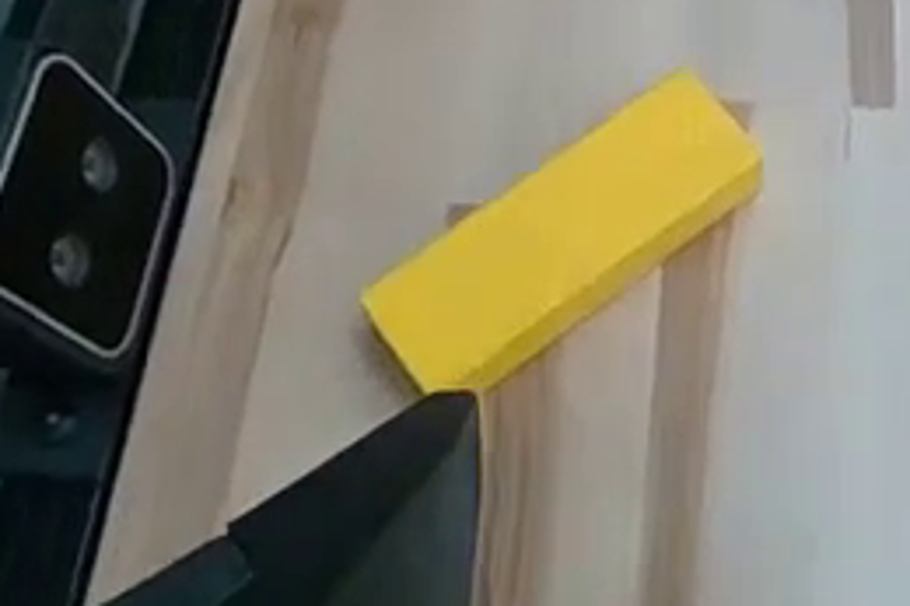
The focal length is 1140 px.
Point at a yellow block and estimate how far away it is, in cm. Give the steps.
Position in the image: (565, 239)
Edges: (398, 361), (735, 117)
Apparent size = √((735 − 398)² + (361 − 117)²) = 416 px
Physical size ≈ 7.6 cm
Distance from the camera = focal length × physical size / apparent size = 1140 × 7.6 / 416 = 20.8 cm
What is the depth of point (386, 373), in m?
0.21
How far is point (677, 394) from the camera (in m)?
0.21
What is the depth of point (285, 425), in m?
0.21
